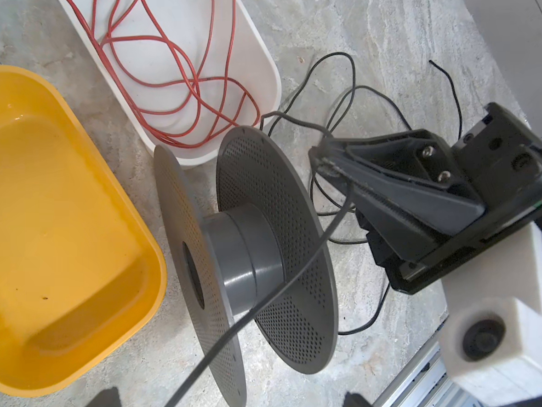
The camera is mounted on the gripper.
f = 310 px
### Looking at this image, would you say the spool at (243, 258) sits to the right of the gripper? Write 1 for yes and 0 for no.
1

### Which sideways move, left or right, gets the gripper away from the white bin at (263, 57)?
left

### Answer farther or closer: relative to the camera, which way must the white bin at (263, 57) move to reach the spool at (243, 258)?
closer

